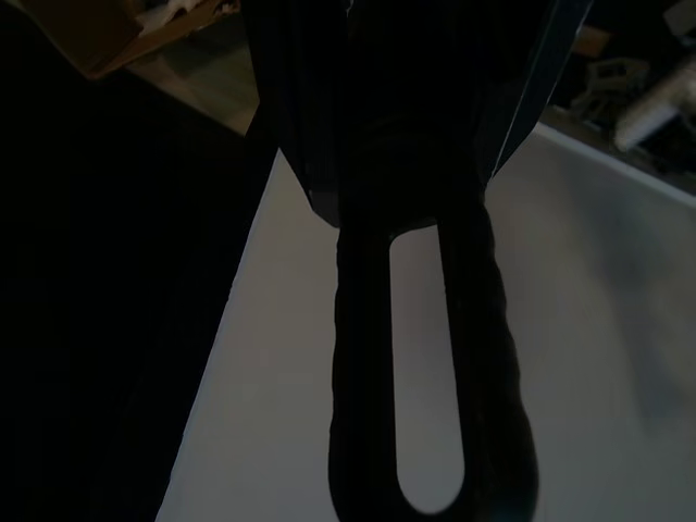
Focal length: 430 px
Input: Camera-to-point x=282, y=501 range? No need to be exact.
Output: about 265 mm
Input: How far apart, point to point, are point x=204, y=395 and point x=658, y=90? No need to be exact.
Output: about 719 mm
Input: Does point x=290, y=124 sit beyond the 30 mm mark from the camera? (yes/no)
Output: yes
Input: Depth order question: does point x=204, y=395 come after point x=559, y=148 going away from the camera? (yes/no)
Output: no
